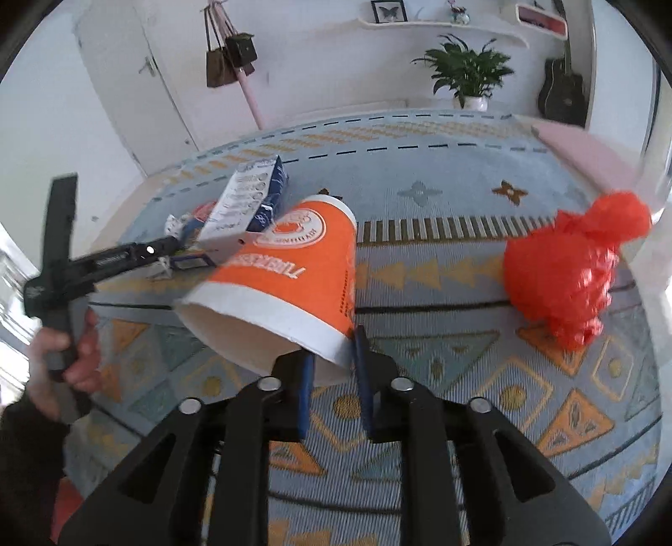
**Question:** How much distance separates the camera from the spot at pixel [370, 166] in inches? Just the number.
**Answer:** 11.1

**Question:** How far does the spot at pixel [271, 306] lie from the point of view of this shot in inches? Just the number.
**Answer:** 3.8

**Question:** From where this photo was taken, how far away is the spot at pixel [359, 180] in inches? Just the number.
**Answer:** 10.6

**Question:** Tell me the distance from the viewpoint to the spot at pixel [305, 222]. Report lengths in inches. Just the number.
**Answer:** 5.8

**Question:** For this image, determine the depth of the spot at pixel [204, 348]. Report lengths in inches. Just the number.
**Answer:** 7.1

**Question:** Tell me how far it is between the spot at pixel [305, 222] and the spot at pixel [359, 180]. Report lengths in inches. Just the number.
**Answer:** 5.8

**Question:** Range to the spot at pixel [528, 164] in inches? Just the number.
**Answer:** 9.3

